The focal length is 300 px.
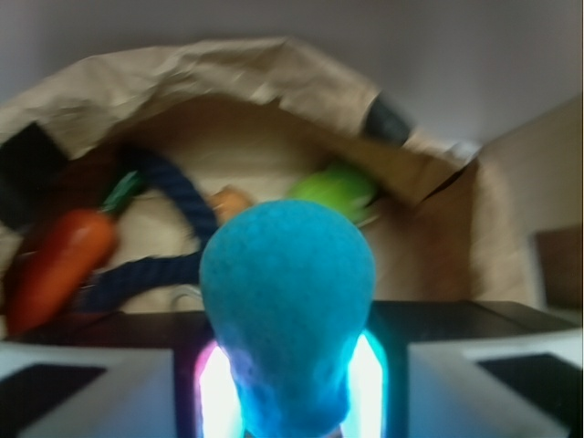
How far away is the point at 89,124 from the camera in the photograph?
115mm

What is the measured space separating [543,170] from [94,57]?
0.902ft

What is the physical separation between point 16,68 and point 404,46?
19.4 centimetres

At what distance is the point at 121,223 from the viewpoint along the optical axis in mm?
188

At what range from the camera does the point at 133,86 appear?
0.114 m

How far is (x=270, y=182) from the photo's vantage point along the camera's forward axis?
20.5 cm

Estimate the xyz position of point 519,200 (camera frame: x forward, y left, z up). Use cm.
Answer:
(21.4, -18.3, 1.7)

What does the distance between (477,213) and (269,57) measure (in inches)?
4.18

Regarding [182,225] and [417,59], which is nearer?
[417,59]

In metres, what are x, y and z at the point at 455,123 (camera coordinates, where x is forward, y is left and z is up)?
(0.214, -0.131, 0.073)

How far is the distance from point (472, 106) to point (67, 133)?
23.3 cm

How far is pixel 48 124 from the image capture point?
0.105 metres

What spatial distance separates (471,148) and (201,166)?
0.218 m

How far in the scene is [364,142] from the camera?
0.139 m

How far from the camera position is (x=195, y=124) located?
0.176m

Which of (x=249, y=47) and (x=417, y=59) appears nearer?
(x=249, y=47)

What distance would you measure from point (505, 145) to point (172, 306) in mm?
274

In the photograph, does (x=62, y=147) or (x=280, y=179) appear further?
(x=280, y=179)

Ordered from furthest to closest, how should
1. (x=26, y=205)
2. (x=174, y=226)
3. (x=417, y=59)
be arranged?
(x=174, y=226)
(x=417, y=59)
(x=26, y=205)

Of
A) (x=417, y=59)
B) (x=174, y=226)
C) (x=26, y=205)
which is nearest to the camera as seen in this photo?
(x=26, y=205)

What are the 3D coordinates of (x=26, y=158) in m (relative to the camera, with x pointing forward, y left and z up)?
(0.104, 0.092, 0.024)

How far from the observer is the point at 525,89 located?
176mm

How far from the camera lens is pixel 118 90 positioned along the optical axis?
0.114 m
